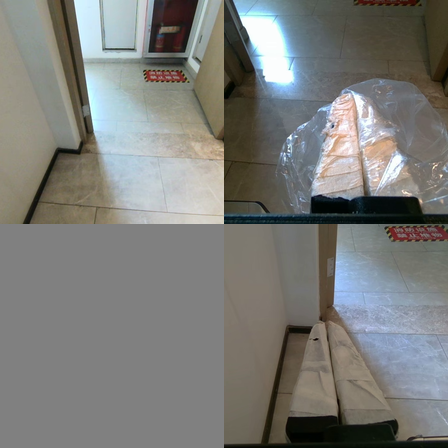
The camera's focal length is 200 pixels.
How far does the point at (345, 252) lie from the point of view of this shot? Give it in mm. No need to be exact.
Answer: Around 1794 mm.
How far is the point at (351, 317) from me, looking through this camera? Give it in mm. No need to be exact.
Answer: Around 1188 mm.
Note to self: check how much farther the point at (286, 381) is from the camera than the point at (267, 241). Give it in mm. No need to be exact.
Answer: Around 198 mm.
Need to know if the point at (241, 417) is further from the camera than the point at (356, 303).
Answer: No.
